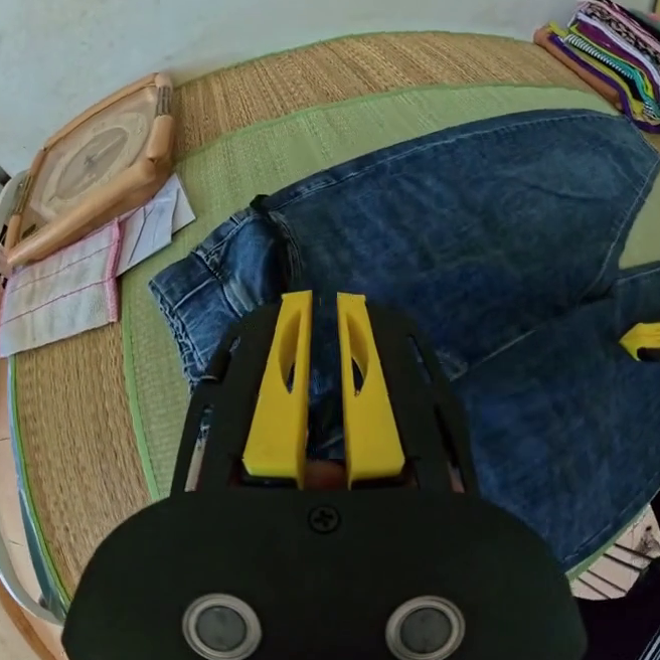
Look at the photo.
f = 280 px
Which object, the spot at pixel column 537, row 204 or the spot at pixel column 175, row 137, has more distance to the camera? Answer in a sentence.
It's the spot at pixel column 175, row 137.

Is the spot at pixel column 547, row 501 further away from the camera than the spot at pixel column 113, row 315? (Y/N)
N

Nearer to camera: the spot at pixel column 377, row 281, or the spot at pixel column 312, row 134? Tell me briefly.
The spot at pixel column 377, row 281.

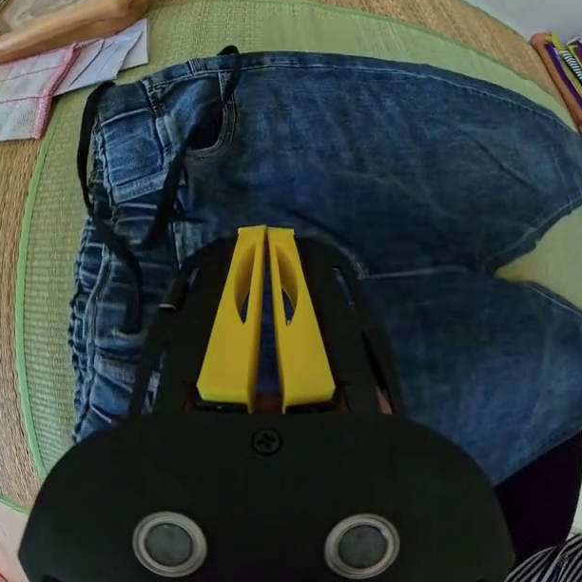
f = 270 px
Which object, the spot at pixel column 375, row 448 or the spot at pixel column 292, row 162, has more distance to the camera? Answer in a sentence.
It's the spot at pixel column 292, row 162.

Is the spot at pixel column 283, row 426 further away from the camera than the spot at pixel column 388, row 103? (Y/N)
N

